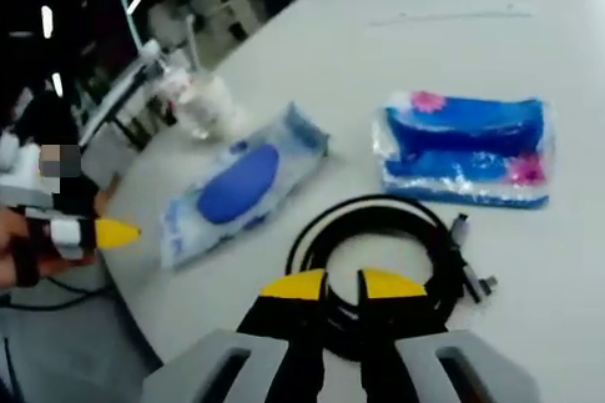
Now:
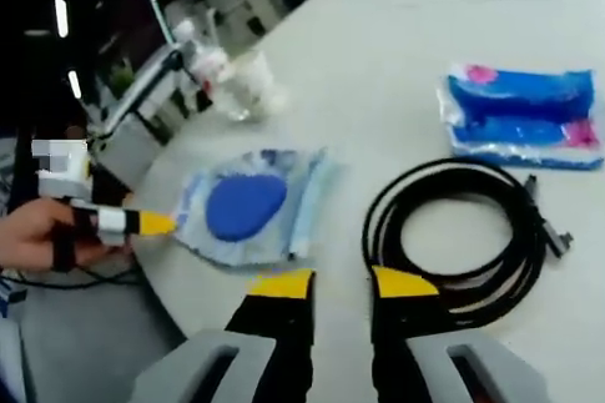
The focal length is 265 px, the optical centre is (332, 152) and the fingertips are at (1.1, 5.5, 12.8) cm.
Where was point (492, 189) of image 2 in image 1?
[415, 228]
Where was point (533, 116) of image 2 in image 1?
[474, 150]
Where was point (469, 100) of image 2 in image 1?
[406, 132]
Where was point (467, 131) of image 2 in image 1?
[401, 165]
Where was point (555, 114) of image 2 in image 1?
[499, 147]
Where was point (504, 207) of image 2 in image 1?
[426, 247]
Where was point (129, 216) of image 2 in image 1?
[83, 226]
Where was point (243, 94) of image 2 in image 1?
[202, 116]
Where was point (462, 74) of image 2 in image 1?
[405, 103]
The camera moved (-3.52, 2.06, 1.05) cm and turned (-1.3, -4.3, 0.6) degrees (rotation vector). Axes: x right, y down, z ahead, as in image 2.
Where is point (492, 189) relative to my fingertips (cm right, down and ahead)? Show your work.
In image 1: (415, 228)
Lens distortion: too large to triangulate
Estimated depth ≈ 14.1 cm
Right of the camera ≈ 9.8 cm
Down from the camera ≈ 2.3 cm
Offset = (right, down, depth) - fingertips = (9.8, 2.3, 14.1) - (1.1, 5.5, 12.8) = (8.7, -3.2, 1.3) cm
Is that point where the fingertips would close? no
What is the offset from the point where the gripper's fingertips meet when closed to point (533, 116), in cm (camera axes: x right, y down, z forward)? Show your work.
In image 1: (474, 150)
Lens distortion: too large to triangulate
Estimated depth ≈ 15.8 cm
Right of the camera ≈ 15.3 cm
Down from the camera ≈ -2.7 cm
Offset = (right, down, depth) - fingertips = (15.3, -2.7, 15.8) - (1.1, 5.5, 12.8) = (14.2, -8.2, 3.0) cm
Is that point where the fingertips would close? no
